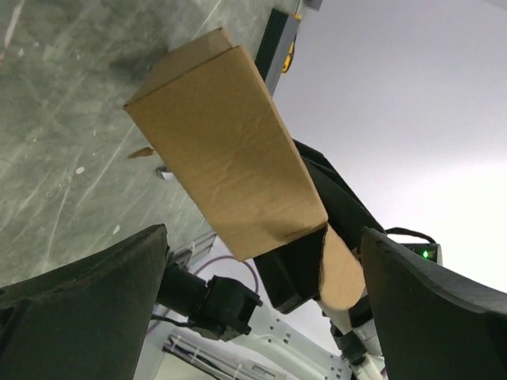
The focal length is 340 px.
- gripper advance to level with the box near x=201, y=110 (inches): 1.1
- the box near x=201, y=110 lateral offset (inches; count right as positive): -0.9
